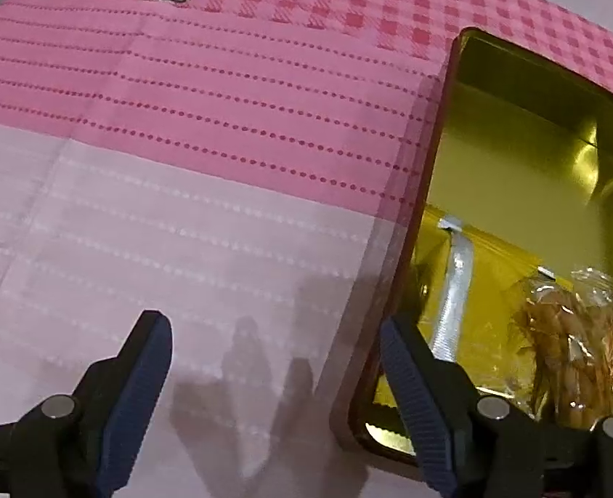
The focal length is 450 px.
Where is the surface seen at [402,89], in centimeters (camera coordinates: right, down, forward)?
(6.3, -10.0, 26.7)

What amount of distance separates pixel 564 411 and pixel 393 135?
0.573 feet

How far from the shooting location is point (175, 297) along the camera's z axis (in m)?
0.199

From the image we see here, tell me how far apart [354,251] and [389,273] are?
0.068ft

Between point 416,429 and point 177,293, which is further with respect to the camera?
point 177,293

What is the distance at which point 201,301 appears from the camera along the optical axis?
0.200 meters

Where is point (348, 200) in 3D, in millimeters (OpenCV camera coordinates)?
(22, -25, 230)

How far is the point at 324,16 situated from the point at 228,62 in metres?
0.085

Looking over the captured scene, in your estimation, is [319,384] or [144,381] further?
[319,384]

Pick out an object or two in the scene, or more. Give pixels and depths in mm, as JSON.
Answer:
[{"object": "gold tin tray", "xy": [559, 163], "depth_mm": 256}, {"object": "yellow packet", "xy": [486, 258], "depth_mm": 179}]

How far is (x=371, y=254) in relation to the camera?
0.719 ft

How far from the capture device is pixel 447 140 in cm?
25.1

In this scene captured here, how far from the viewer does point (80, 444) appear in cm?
6.3

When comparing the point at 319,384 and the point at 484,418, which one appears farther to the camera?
the point at 319,384

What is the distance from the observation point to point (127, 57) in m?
0.254

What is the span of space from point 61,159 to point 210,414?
0.159 metres

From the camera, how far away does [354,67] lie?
0.270 metres

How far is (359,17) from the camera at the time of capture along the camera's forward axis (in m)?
0.291
